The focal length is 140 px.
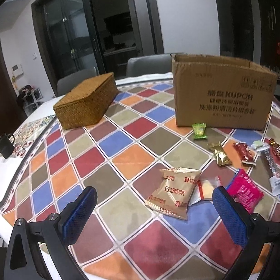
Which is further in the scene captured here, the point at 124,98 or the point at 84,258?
the point at 124,98

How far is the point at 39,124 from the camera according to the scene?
0.575 metres

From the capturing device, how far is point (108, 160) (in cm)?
28.7

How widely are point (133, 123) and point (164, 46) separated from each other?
1234 mm

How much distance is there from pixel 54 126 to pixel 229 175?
59.7cm

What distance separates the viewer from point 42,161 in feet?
1.117

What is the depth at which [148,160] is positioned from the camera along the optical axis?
264 mm

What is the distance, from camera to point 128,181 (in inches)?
9.38

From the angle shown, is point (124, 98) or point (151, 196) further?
point (124, 98)

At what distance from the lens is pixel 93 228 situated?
180 millimetres

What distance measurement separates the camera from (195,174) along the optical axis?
18.2cm

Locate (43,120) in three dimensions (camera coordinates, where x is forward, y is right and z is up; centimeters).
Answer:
(60.2, -51.0, 10.8)

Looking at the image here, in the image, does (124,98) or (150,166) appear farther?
(124,98)

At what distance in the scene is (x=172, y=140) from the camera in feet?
0.956

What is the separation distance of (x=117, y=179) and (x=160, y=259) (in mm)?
155

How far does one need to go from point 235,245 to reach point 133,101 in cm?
47.8

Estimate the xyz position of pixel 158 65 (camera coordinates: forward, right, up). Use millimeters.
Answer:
(705, 93, 424)
